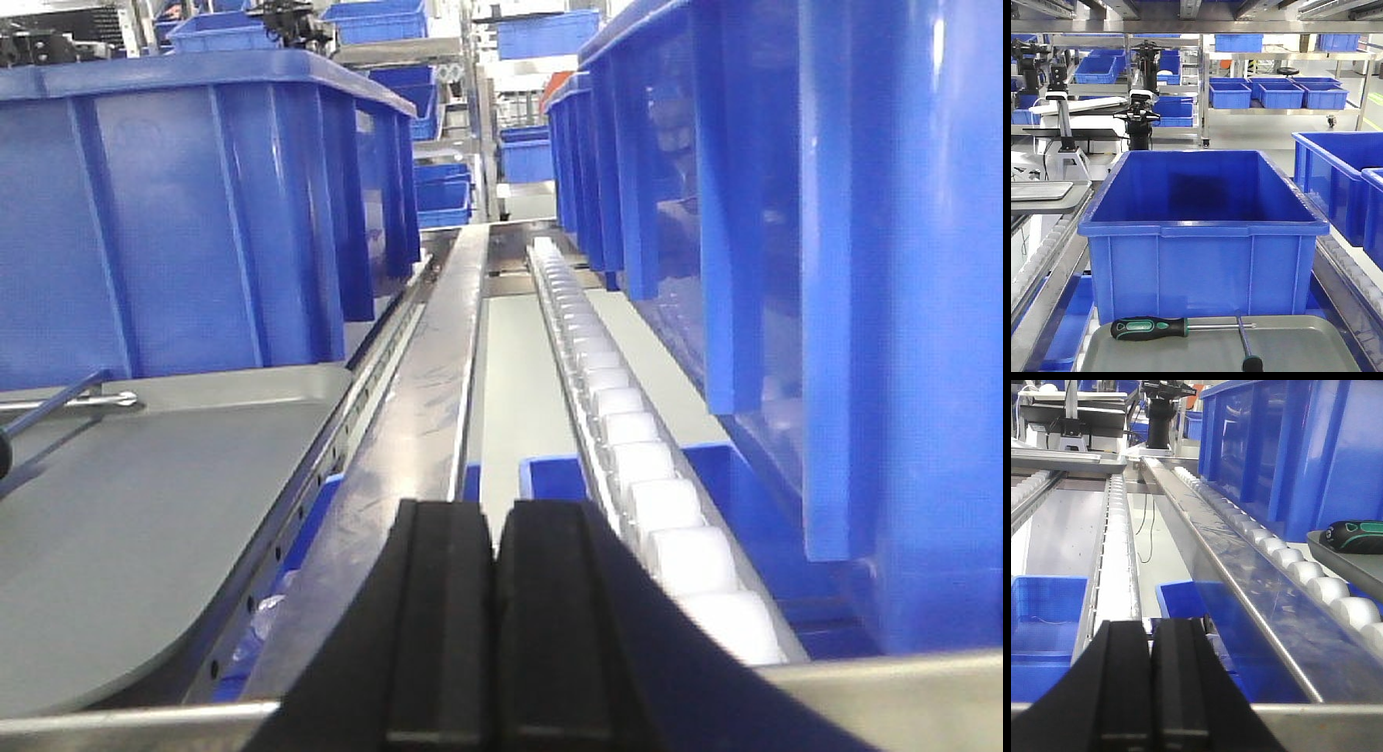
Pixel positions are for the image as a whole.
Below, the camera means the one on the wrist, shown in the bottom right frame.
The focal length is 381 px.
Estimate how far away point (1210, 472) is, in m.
0.728
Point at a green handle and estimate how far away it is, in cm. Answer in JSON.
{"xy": [1369, 535], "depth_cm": 34.5}
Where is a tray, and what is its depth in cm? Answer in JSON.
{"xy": [1361, 562], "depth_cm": 32.8}
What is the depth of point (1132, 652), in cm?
9.5
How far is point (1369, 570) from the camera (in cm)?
31.1
